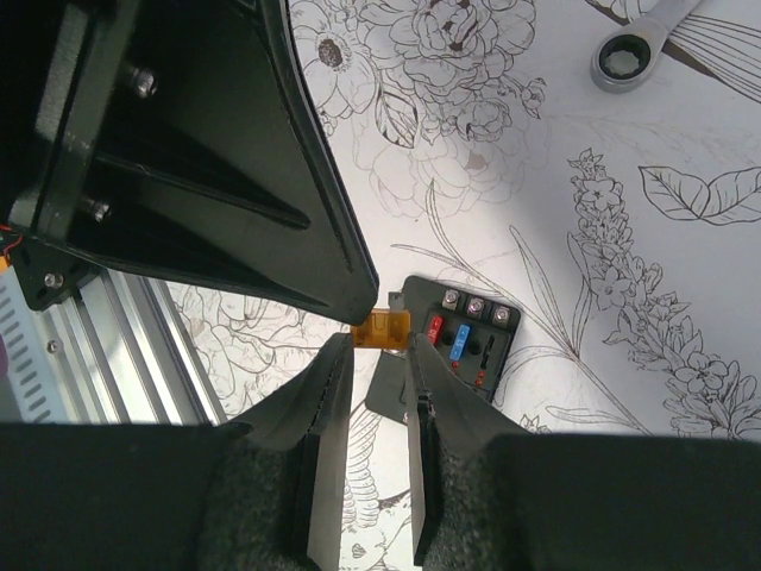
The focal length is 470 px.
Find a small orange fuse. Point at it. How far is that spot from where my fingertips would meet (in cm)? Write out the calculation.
Where the fingertips would meet: at (366, 344), depth ≈ 14.9 cm
Small orange fuse: at (383, 328), depth ≈ 14.4 cm
Forward = object depth - fingertip depth = 14.4 - 14.9 = -0.5 cm
Right of the fingertips ≈ 0.5 cm
Down from the fingertips ≈ -0.5 cm
Distance = sqrt(forward^2 + right^2 + down^2) = sqrt((-0.5)^2 + 0.5^2 + (-0.5)^2) = 0.9 cm
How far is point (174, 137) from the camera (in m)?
0.104
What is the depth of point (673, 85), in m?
0.256
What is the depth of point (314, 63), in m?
0.320
